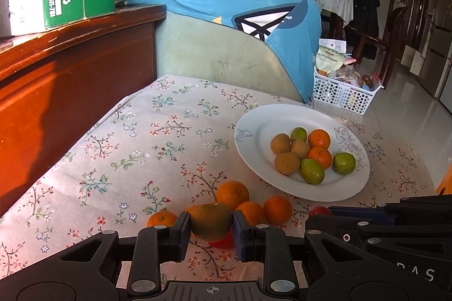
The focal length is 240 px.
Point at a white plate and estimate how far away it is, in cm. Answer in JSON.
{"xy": [258, 143], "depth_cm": 32.2}
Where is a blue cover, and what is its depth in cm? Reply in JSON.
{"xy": [229, 3], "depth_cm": 35.8}
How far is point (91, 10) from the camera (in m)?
0.234
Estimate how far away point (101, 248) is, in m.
0.080
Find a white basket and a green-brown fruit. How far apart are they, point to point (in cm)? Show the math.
White basket: at (341, 92), depth ≈ 113.0 cm
Green-brown fruit: at (212, 215), depth ≈ 14.7 cm
Gap in the image plane ≈ 80.1 cm
Depth gap = 113.0 - 14.7 = 98.3 cm
Straight-line distance = sqrt(gap in the image plane^2 + depth gap^2) = sqrt(80.1^2 + 98.3^2) = 126.8 cm
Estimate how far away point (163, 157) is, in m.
0.302
